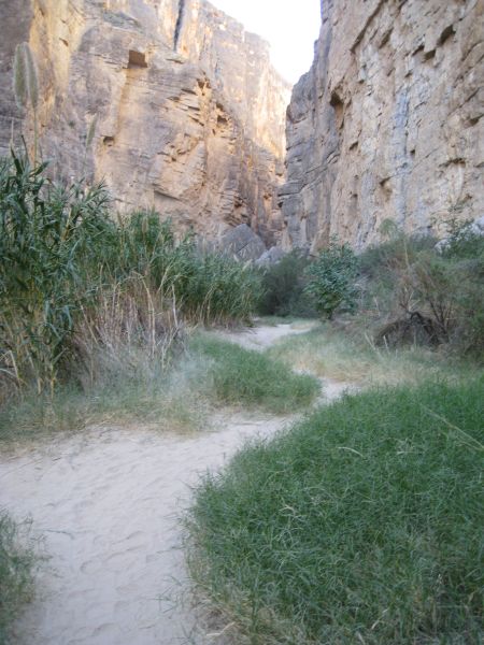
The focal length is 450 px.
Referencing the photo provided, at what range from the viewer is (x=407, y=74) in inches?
548

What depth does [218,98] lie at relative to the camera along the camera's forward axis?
2859 centimetres

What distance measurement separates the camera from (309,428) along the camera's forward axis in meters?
2.76

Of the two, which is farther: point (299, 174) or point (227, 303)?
point (299, 174)

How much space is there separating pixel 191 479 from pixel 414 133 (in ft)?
44.7

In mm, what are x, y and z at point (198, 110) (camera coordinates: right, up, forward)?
(-2570, 12531, 26391)

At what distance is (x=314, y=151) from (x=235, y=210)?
7.62m

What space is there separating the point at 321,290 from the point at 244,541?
837 centimetres

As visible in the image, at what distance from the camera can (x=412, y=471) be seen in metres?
1.97

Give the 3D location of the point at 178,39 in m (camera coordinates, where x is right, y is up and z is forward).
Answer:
(-6.49, 28.72, 45.34)

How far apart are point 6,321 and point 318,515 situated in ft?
10.6

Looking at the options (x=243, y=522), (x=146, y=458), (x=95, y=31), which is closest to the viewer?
(x=243, y=522)

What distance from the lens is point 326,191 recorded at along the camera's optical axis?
22156 millimetres

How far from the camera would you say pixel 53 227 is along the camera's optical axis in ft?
13.1

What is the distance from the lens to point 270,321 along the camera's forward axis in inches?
534

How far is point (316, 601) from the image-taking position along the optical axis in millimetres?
1479

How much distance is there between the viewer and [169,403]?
3936mm

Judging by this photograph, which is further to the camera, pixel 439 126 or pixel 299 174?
pixel 299 174

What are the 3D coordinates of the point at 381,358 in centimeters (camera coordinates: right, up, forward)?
(167, -43, 535)

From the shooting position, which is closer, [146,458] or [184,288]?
[146,458]

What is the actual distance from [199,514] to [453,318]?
455 centimetres

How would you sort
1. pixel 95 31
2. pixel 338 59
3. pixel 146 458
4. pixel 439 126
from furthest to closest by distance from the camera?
pixel 95 31
pixel 338 59
pixel 439 126
pixel 146 458

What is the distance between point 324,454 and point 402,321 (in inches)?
170
